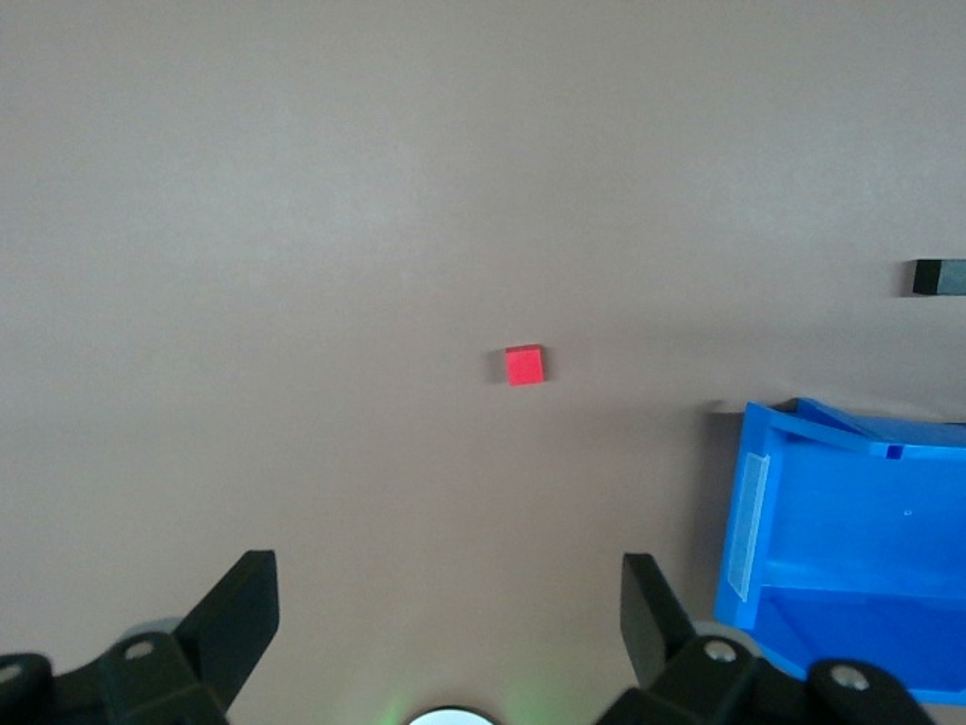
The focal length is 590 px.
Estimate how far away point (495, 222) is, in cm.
60.3
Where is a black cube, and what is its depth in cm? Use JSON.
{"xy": [938, 278], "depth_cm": 57.7}
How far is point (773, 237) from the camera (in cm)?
59.3
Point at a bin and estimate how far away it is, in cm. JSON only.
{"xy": [846, 542], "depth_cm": 64.5}
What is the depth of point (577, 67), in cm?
57.2
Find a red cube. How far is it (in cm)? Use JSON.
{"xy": [522, 366], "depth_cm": 60.8}
